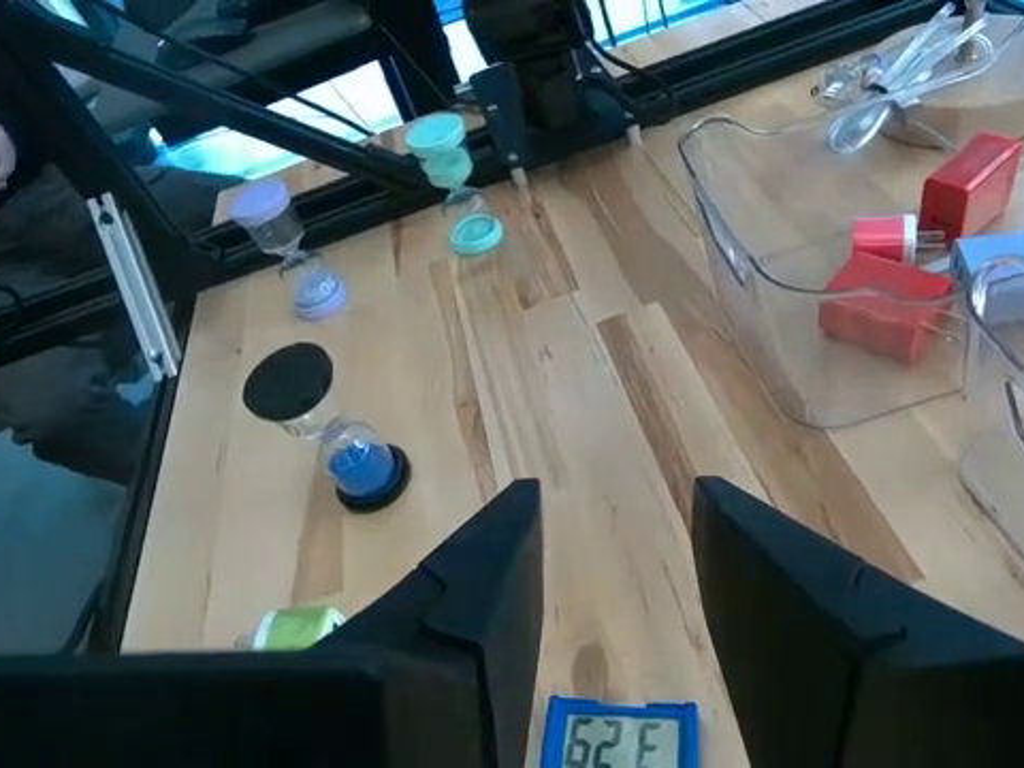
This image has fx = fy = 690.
Question: Is the red block near [965, 195] small enough across to fit a 10 cm opening? Answer in JSON.
Answer: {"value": true}

Question: depth of the blue clock near [600, 734]
In centimetres, please. A rough figure will do. Answer in JSON.
Answer: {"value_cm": 28}

